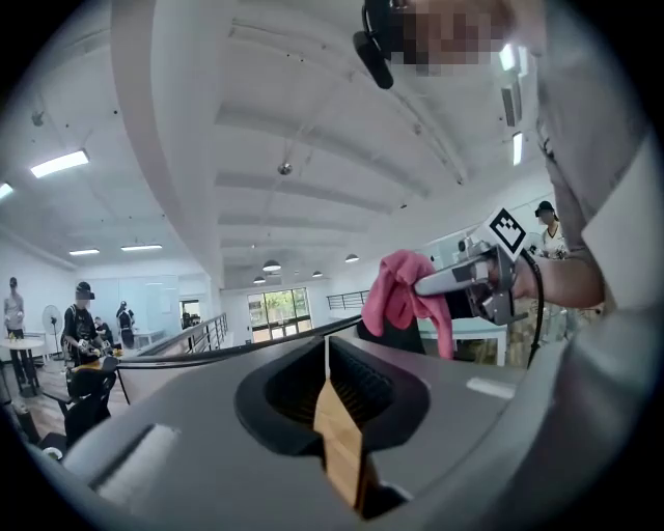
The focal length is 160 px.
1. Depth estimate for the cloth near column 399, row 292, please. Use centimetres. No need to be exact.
19cm
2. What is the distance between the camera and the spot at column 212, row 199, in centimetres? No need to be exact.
279cm
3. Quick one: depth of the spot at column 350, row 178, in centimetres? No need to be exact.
355cm
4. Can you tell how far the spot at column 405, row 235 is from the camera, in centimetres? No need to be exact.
533cm
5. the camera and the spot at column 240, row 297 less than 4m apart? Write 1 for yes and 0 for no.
0
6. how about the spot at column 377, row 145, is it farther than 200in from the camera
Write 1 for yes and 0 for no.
0
